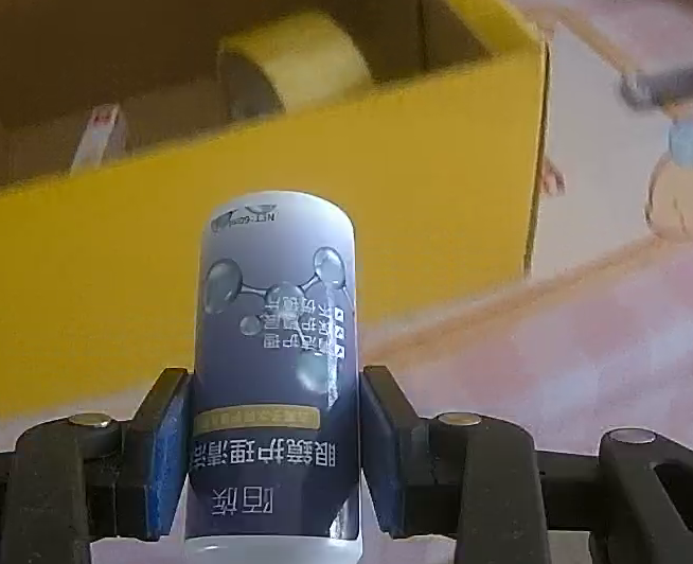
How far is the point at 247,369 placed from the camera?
0.417 ft

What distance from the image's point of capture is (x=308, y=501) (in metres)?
0.119

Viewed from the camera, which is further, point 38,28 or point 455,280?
point 38,28

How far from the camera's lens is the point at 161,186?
9.67 inches

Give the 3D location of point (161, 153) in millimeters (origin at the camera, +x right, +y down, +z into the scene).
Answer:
(-57, -39, 237)

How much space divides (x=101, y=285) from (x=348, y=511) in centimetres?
17.4

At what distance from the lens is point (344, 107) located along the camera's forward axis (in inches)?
9.64

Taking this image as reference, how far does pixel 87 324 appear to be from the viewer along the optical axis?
0.936 feet

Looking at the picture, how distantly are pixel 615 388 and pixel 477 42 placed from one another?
6.08 inches

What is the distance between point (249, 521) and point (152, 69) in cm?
38.2

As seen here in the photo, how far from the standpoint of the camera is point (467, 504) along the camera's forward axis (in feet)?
0.260

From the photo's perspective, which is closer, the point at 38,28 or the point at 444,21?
the point at 444,21

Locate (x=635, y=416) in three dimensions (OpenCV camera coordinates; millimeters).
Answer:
(134, 64, 349)

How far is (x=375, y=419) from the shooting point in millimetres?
118

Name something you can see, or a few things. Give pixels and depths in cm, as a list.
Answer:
- pink checked tablecloth (665, 339): 32.2 cm
- open yellow box (57, 278): 26.2 cm
- dark blue bottle (278, 382): 12.6 cm
- small carton (98, 133): 38.7 cm

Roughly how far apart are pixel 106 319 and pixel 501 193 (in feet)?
0.515

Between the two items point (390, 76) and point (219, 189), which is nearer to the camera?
point (219, 189)

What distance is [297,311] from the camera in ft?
0.431
